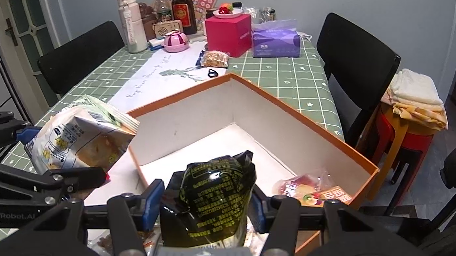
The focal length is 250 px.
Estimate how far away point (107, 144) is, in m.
0.185
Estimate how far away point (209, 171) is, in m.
0.120
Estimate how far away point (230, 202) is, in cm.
11.5
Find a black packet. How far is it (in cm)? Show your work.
Pixel: (205, 199)
Endpoints: (161, 198), (249, 198)
Span in pixels = 249 - 161 = 88 px
Actual span ≈ 4.4 cm
Distance from the camera = focal length × actual span / span in pixels = 250 × 4.4 / 88 = 12.5 cm
